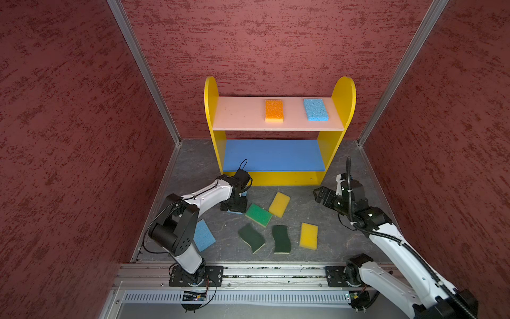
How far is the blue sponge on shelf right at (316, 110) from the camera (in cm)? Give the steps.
Opposite edges: (305, 110), (326, 110)
Actual size ≈ 8.3 cm
Size in the image = 326 − 305 = 21 px
Focal length ≈ 190 px
Distance = focal length × actual size ÷ size in the image = 190 × 8.3 ÷ 21 = 75.1 cm
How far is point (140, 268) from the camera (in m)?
0.797
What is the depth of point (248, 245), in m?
0.827
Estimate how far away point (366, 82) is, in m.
0.959
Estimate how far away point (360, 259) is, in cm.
67.3
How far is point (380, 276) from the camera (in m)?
0.579
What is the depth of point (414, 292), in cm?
49.7
